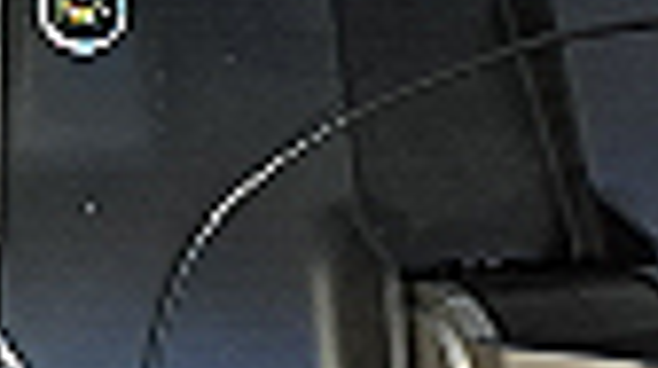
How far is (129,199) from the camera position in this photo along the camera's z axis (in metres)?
0.41

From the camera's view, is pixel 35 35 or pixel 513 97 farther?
pixel 513 97

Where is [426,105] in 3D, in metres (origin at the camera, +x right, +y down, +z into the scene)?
(0.074, -0.061, 0.544)

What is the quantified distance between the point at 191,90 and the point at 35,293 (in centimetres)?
15.4

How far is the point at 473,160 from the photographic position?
0.54 metres

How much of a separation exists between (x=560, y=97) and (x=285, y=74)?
0.23m

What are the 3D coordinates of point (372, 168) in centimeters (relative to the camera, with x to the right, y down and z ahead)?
(3.0, -1.2, 50.7)

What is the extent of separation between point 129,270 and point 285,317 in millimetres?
98

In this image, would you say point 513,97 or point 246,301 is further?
point 513,97

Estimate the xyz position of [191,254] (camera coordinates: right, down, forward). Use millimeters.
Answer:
(-81, 41, 412)

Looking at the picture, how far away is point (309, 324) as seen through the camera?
432 mm

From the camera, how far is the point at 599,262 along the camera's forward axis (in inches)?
20.01

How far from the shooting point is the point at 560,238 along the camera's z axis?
21.72 inches

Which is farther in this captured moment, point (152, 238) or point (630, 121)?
point (630, 121)

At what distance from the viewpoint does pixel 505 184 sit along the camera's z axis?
548 mm

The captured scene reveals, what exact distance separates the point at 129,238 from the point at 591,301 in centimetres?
26.9

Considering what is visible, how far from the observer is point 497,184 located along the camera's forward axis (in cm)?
54.6

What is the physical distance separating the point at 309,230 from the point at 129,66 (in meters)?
0.15

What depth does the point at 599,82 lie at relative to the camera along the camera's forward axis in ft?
1.88

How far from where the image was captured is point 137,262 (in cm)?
40.2

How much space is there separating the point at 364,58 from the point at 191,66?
0.15 m
